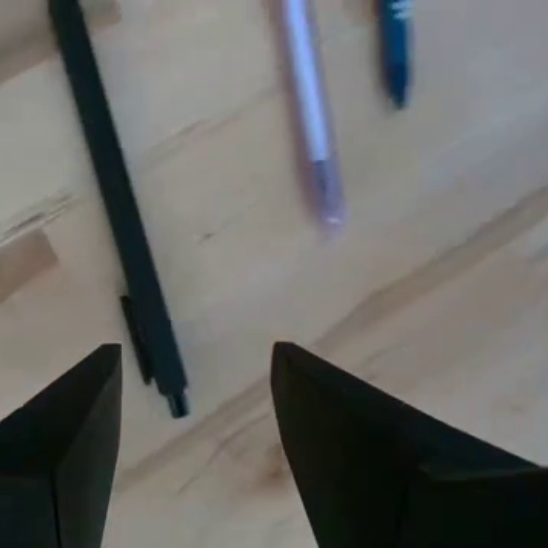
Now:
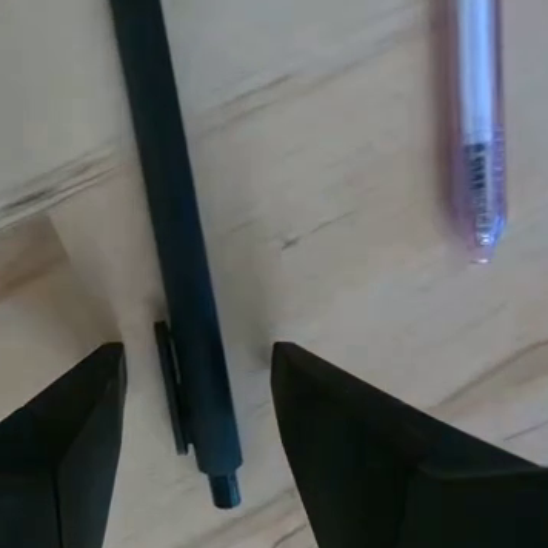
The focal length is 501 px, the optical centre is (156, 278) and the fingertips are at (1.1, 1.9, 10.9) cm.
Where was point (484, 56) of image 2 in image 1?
[315, 104]
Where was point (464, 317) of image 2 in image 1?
[329, 276]
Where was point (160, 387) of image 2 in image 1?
[128, 339]
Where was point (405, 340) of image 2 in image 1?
[293, 295]
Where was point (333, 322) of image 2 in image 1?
[244, 287]
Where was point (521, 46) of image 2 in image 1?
[342, 95]
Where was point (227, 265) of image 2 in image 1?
[165, 254]
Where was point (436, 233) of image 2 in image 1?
[303, 220]
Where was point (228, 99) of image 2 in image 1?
[156, 144]
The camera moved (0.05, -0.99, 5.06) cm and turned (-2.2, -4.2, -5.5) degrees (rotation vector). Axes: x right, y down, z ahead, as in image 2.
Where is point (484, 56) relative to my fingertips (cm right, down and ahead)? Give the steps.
Same point in image 1: (315, 104)
Lens distortion: small
With the camera's turn undone = (315, 104) rotated by (2.2, 4.2, 5.5) degrees = (377, 96)
Parallax in x = 377 - 484 = -107 px
Pixels from centre = 377 - 156 = 221 px
Depth = (focal length · move right - pixels from centre · move ahead) / parallax = (501 · 0.05 - 221 · 5.06) / (-107) = (25.05 - 1118.26) / (-107) = -1093.21 / (-107) = 10.2 cm
Right of the camera = (x - centre x) · depth / focal length = (484 - 156) · 10.2 / 501 = 6.7 cm
Down from the camera = (y - centre y) · depth / focal length = (56 - 278) · 10.2 / 501 = -4.5 cm
Offset = (right, down, depth) - fingertips = (6.7, -4.5, 10.2) - (1.1, 1.9, 10.9) = (5.6, -6.4, -0.7) cm
Between the fingers? no
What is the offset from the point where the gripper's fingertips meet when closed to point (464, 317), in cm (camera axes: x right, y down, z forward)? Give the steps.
Same point in image 1: (329, 276)
Lens distortion: small
With the camera's turn undone = (329, 276) rotated by (2.2, 4.2, 5.5) degrees = (372, 275)
Parallax in x = 372 - 464 = -92 px
Pixels from centre = 372 - 156 = 216 px
Depth = (focal length · move right - pixels from centre · move ahead) / parallax = (501 · 0.05 - 216 · 5.06) / (-92) = (25.05 - 1092.96) / (-92) = -1067.91 / (-92) = 11.6 cm
Right of the camera = (x - centre x) · depth / focal length = (464 - 156) · 11.6 / 501 = 7.1 cm
Down from the camera = (y - centre y) · depth / focal length = (317 - 278) · 11.6 / 501 = 0.9 cm
Offset = (right, down, depth) - fingertips = (7.1, 0.9, 11.6) - (1.1, 1.9, 10.9) = (6.0, -1.0, 0.7) cm
Between the fingers? no
